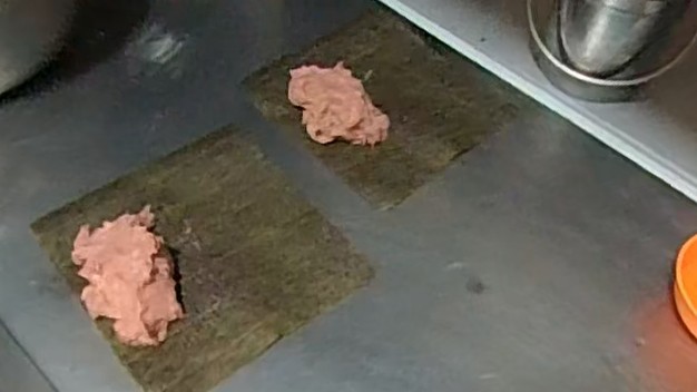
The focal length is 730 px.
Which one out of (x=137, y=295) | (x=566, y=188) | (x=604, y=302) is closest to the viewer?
(x=137, y=295)

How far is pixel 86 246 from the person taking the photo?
1.787 ft

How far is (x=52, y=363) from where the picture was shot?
0.495 meters

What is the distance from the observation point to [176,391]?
0.490 meters

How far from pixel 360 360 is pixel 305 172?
178mm

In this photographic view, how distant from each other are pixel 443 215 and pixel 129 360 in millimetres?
270

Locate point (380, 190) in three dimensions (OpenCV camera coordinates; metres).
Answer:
(0.027, -0.004, 0.618)

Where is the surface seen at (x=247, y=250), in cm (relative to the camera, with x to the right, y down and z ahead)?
(-7.8, 4.2, 56.5)

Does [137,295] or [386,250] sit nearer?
[137,295]

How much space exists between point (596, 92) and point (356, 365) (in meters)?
0.394

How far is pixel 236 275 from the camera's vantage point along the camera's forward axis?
55.0cm

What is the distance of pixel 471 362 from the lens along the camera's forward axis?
0.528 metres

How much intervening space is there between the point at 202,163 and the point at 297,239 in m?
0.113

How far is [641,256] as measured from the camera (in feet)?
1.935

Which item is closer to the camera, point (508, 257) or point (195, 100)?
point (508, 257)

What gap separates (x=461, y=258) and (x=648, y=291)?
0.144 metres

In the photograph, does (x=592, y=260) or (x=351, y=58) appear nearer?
(x=592, y=260)

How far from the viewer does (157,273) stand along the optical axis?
0.513 m

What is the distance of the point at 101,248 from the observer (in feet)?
1.762

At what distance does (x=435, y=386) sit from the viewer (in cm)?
51.1

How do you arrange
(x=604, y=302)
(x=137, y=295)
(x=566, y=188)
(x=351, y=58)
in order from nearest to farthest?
(x=137, y=295)
(x=604, y=302)
(x=566, y=188)
(x=351, y=58)

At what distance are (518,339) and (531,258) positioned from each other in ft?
0.239

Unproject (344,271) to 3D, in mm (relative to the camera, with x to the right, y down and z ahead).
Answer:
(-3, 58, 562)
